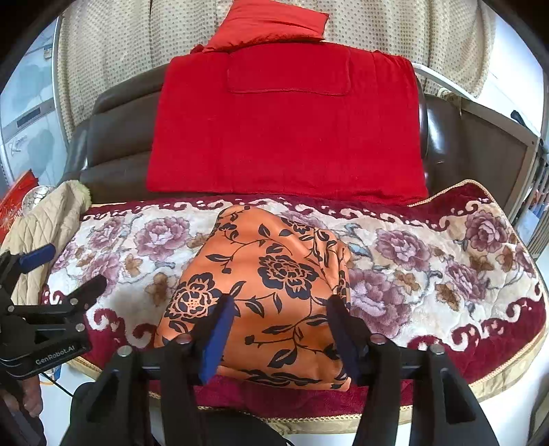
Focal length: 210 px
Question: What distance is the orange cloth at (270, 292) from the camera at, in mm?
Answer: 237mm

Question: What distance is the plush blanket at (429, 274) from the camera at, in mm?
Answer: 322mm

Question: What distance is the spot at pixel (214, 330) from the camera at, in mm?
Answer: 86mm

Question: What distance is the spot at pixel (296, 75) from the camera at, in mm?
Answer: 474mm

Question: What distance is the spot at pixel (317, 147) from the camera at, in mm?
Answer: 512mm

Question: What distance is the spot at pixel (335, 267) from the camera at, in mm?
Answer: 284mm

Question: Estimate the camera's range to the spot at pixel (315, 168). Use mm.
Answer: 519mm

Question: Tell me how far into the scene the spot at pixel (151, 213) sits, measured from the camera. Use mm.
Answer: 457mm

